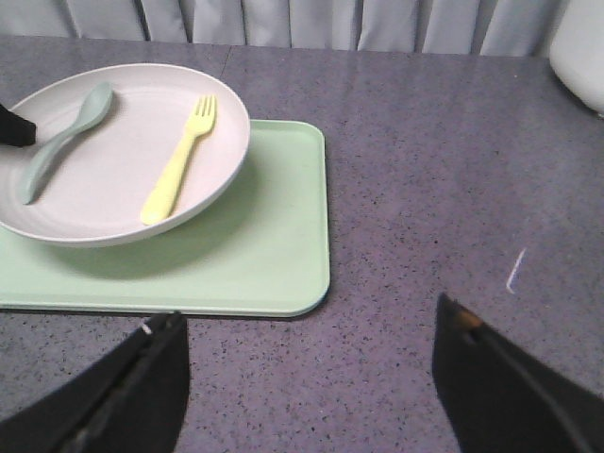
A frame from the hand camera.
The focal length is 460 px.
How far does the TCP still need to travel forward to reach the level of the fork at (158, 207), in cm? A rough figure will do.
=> about 27 centimetres
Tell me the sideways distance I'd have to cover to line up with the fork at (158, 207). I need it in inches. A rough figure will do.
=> left by 5 inches
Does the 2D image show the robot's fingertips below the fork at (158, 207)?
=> yes
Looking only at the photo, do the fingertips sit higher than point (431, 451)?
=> yes
